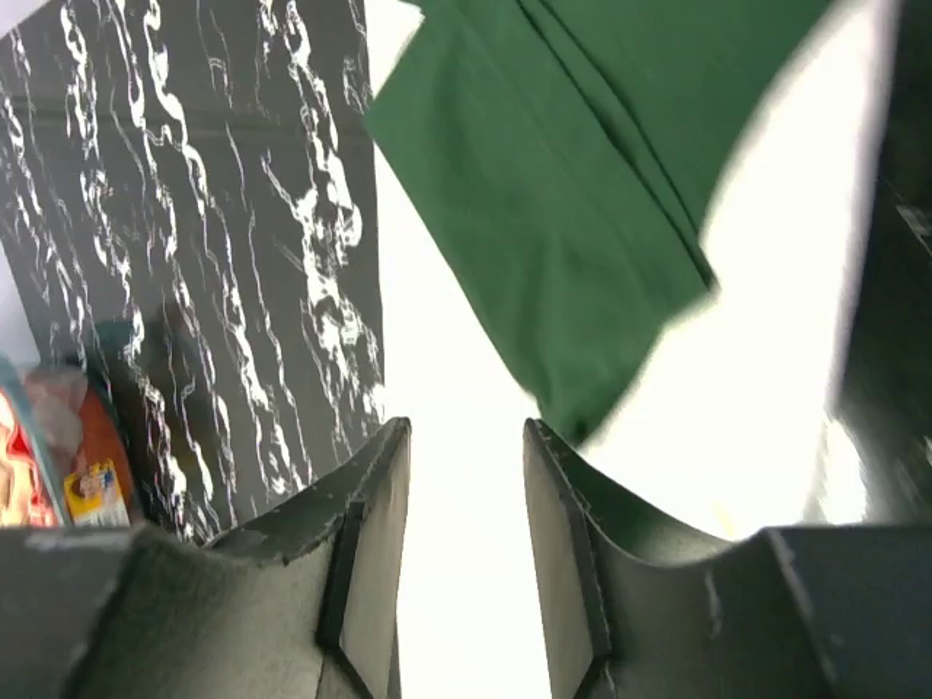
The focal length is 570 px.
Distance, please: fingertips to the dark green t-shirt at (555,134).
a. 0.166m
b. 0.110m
a.
